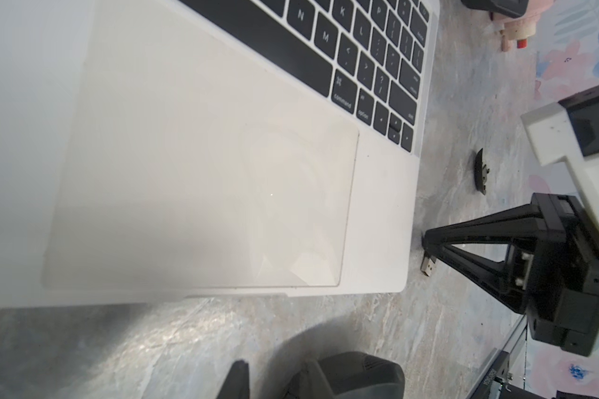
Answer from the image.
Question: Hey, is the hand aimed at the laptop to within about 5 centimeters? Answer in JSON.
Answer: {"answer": false}

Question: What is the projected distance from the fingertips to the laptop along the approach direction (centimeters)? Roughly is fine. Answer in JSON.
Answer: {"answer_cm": 4}

